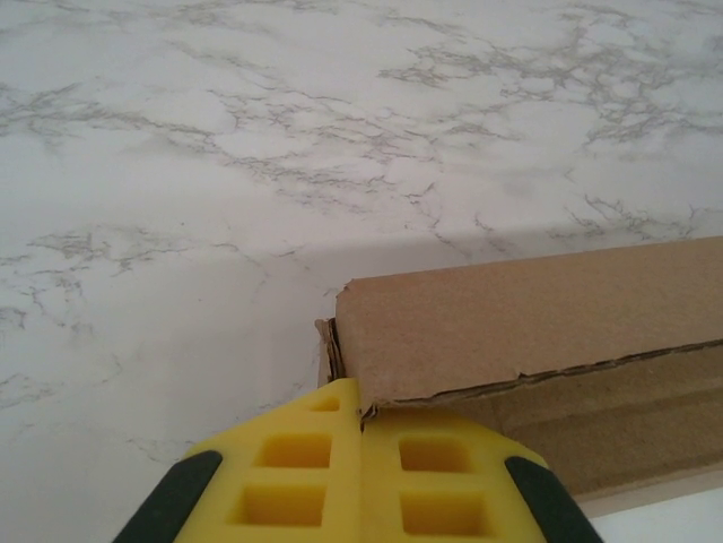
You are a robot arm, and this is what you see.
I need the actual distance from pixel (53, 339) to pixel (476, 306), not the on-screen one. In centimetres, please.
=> About 26.0 cm
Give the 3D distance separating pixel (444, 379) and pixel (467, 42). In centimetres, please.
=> About 46.7 cm
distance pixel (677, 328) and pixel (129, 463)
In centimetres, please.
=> About 24.5 cm
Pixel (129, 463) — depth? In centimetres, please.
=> About 22.6 cm
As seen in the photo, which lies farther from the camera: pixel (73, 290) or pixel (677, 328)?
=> Pixel (73, 290)
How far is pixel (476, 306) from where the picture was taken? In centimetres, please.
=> About 9.7 cm
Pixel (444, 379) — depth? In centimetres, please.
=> About 7.9 cm
